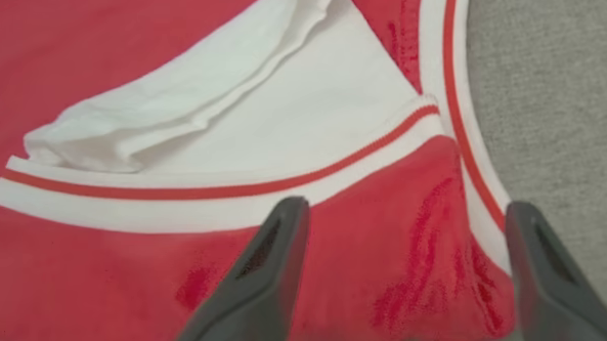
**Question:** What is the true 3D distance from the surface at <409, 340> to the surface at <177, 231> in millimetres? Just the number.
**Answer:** 79

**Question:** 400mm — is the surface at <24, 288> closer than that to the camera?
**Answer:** Yes

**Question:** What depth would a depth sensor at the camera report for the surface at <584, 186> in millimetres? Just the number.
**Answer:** 126

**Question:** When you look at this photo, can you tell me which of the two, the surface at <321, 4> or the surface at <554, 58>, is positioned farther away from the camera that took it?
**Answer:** surface at <321, 4>

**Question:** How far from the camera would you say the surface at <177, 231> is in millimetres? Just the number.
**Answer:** 164

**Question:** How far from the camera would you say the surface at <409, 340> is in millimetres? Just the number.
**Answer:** 126

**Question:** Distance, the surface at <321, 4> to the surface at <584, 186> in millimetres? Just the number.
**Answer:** 113

